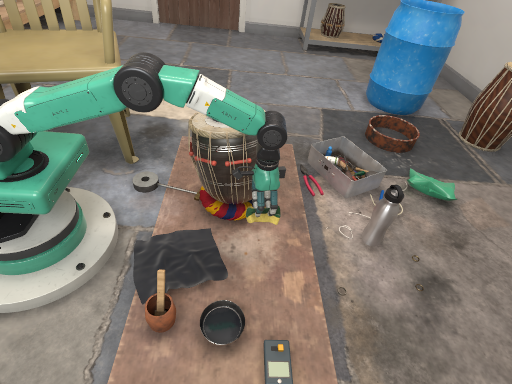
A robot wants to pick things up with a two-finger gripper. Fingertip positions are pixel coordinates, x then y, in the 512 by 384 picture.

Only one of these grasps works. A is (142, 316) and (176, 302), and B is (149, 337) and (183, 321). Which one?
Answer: A

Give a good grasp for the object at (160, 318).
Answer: [[141, 309], [175, 298]]

